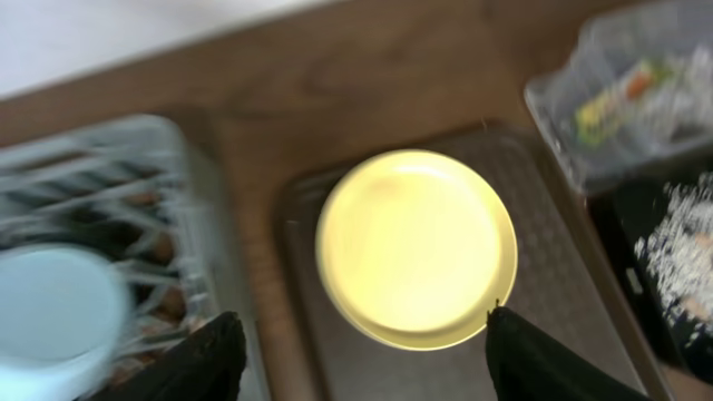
Q1. What side-to-side motion aligns the claw with the plate at pixel (417, 244)?
A1. 56 mm to the right

Q2. How far forward of the tool tip is the plate at pixel (417, 244), along the tool axis?
A2. 227 mm

